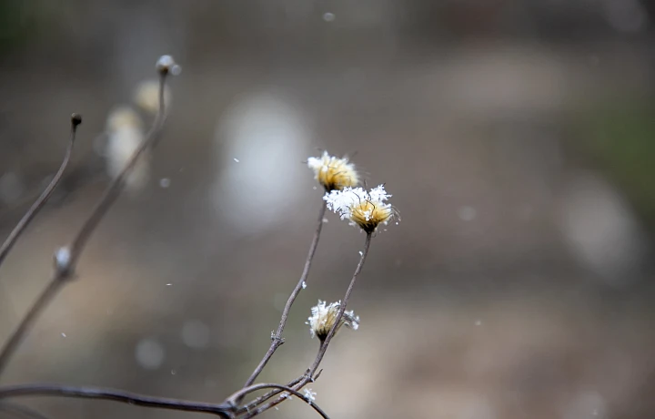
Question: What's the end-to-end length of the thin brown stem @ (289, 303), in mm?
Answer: Maybe 46 mm.

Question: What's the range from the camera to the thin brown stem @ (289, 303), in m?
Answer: Roughly 0.176 m.

